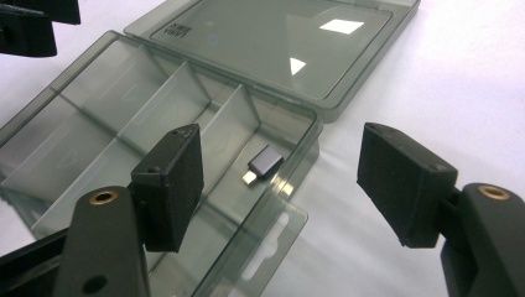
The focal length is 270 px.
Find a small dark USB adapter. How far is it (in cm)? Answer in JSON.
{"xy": [263, 165], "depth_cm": 16.1}
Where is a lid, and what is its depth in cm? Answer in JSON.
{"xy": [300, 46], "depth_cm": 21.2}
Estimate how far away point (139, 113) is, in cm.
16.2
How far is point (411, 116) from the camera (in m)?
0.16
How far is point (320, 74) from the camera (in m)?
0.19
